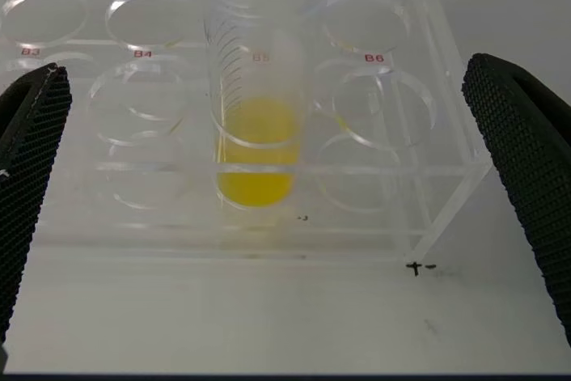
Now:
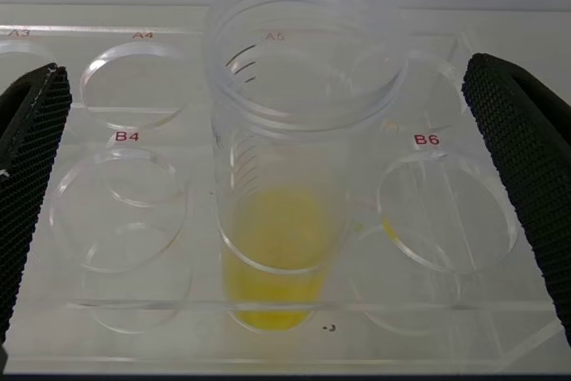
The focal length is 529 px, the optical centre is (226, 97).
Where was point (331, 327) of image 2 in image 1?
[304, 219]
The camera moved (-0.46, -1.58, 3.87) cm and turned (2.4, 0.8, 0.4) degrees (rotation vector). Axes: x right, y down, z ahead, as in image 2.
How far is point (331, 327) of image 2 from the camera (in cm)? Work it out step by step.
Match in image 1: (304, 219)
Lens distortion: small
Corrected for the turn = (304, 219) rotated by (-2.4, -0.8, -0.4) degrees = (298, 242)
Disparity in y = 242 - 327 = -85 px
Pixels from centre = 242 - 97 = 145 px
Depth = (focal length * move down - pixels from centre * move ahead) / disparity = (529 * (-1.58) - 145 * 3.87) / (-85) = (-835.82 - 561.15) / (-85) = -1396.97 / (-85) = 16.4 cm
